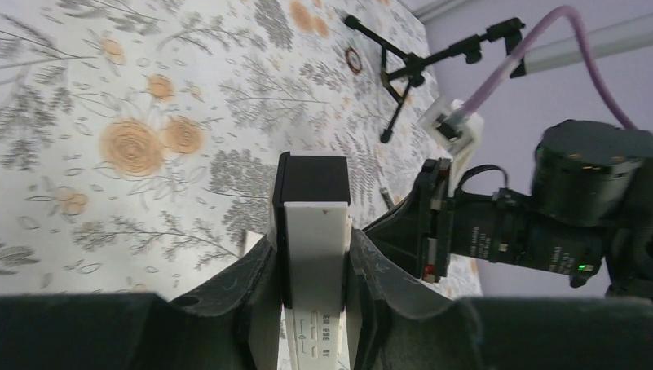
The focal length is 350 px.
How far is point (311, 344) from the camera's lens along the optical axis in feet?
0.471

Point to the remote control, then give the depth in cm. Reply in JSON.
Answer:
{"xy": [315, 221], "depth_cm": 10.2}

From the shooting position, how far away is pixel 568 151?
22.4 centimetres

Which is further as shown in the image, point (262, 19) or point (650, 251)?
point (262, 19)

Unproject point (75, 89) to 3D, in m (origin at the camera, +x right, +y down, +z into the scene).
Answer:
(-0.155, -0.059, 0.214)

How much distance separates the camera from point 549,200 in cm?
24.4

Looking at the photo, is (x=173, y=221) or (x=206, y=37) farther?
(x=206, y=37)

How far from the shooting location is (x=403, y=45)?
71.0 cm

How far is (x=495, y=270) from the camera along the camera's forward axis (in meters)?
0.787

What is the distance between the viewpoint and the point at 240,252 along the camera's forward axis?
0.285 meters

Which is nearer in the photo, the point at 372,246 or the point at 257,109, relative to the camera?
the point at 372,246

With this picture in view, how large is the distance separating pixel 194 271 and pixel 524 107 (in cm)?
76.3

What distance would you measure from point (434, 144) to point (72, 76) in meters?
0.644

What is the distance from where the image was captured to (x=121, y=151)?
228 mm

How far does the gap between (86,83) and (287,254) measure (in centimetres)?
19.7

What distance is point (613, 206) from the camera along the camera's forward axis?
0.764ft

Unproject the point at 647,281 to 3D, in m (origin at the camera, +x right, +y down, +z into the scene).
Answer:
(0.216, 0.065, 0.233)

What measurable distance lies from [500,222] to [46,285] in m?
0.305
